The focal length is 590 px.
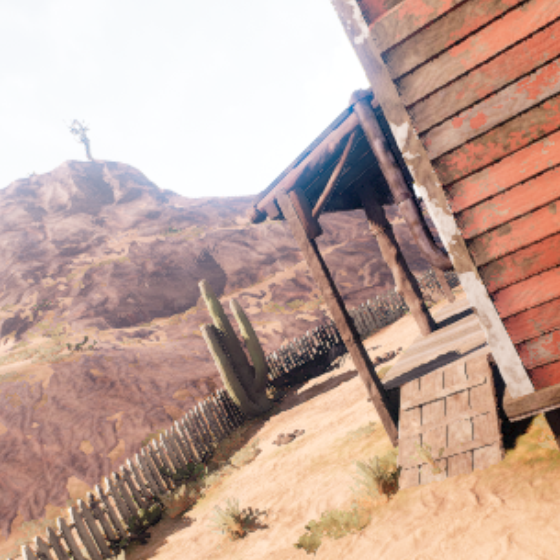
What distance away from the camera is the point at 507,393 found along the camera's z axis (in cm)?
452

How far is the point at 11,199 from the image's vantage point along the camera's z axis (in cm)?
4751

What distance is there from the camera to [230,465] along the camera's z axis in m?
9.57

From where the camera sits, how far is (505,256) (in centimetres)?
427

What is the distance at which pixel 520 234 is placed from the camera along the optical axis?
4.20 m

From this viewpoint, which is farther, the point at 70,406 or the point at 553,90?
the point at 70,406

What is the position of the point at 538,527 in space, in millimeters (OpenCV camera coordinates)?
(1804, 1731, 3900)

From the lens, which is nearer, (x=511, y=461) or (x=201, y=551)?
(x=511, y=461)

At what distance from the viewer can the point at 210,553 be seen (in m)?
6.25

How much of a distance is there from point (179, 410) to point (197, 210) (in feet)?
89.4

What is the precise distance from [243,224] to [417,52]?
107 ft

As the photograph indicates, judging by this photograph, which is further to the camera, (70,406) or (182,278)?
(182,278)

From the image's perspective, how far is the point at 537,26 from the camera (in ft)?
13.1

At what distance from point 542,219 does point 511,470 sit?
215cm

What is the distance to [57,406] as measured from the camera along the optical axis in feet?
51.4

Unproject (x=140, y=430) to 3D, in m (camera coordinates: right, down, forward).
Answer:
(-3.41, 3.75, 14.32)

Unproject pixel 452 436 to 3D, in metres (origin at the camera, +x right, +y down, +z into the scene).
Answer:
(1.72, 1.56, 5.65)

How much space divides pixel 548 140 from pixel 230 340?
32.8 ft

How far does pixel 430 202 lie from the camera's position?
440cm

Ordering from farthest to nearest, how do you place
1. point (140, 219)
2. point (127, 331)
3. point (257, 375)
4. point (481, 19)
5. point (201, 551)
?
point (140, 219) > point (127, 331) > point (257, 375) > point (201, 551) > point (481, 19)

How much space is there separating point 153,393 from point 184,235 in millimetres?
19141

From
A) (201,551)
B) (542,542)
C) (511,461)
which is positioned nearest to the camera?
(542,542)

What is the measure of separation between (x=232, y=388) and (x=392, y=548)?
341 inches
